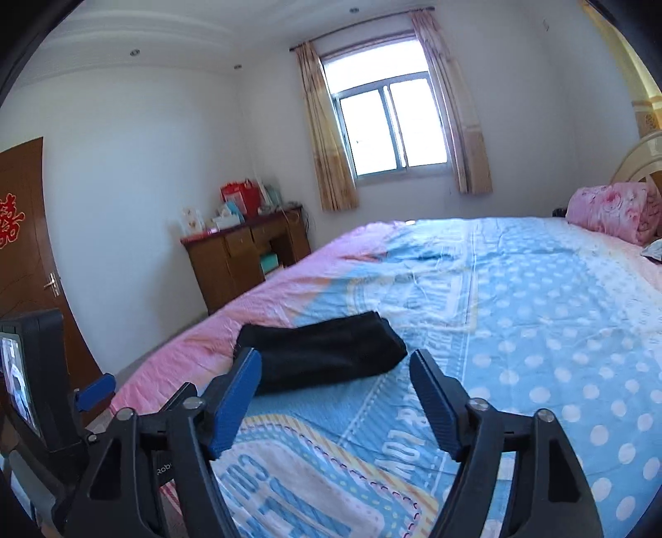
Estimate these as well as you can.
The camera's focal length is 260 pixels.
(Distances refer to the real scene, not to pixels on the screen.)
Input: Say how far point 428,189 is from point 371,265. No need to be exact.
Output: approx. 159 cm
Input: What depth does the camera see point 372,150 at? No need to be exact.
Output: approx. 215 cm
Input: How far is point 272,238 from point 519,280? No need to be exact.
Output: approx. 204 cm
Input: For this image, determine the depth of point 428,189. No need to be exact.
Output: approx. 201 cm
